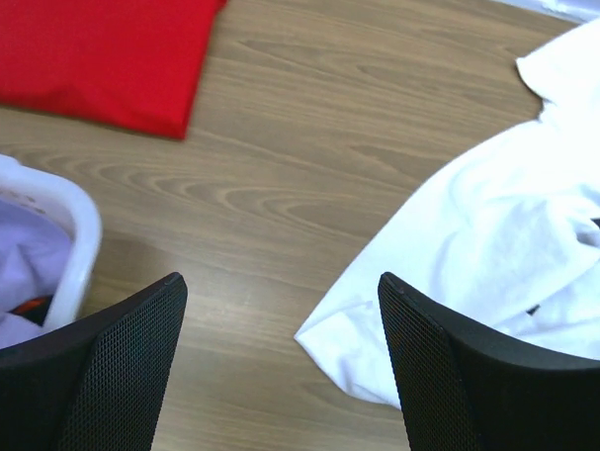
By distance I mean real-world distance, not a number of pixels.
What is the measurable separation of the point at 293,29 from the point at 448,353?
0.404 metres

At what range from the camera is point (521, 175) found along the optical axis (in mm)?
388

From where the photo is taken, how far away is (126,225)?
329mm

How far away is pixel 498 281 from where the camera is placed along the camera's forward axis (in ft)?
1.153

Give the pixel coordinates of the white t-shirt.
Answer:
(491, 249)

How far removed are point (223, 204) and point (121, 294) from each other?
113 millimetres

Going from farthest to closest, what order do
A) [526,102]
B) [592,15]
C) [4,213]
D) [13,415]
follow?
[592,15], [526,102], [4,213], [13,415]

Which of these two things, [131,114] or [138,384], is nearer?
[138,384]

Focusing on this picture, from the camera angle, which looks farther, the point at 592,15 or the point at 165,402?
the point at 592,15

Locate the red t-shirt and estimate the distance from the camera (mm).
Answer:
(96,51), 345 mm

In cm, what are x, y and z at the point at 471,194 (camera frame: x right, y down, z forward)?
(16.7, -3.0, 37.7)

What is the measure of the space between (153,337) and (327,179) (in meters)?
0.269

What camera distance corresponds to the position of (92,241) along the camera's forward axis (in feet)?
0.717

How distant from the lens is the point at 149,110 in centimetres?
33.7

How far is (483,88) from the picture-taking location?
1.372 feet

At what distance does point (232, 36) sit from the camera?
399 mm

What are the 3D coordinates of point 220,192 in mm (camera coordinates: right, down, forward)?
(-71, -30, 348)

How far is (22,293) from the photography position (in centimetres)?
22.8

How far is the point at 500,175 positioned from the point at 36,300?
403 millimetres
